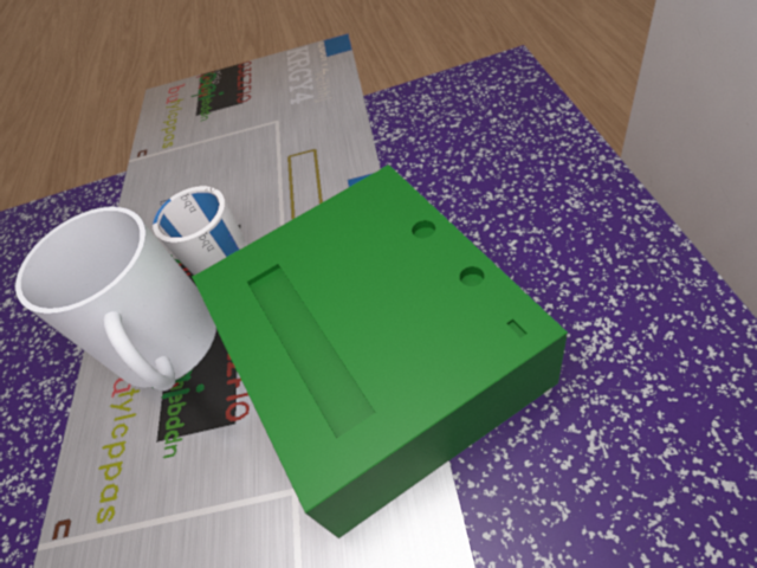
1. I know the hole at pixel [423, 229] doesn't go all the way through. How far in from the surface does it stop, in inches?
0.3
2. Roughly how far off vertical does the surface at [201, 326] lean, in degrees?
0
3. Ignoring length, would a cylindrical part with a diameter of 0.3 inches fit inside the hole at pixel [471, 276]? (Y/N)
Y
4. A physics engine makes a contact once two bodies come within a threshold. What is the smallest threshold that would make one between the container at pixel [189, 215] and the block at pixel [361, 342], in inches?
1.4
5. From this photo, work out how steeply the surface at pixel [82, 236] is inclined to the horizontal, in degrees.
90
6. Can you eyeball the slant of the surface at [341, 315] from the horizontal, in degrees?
0
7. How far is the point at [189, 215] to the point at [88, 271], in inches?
3.5
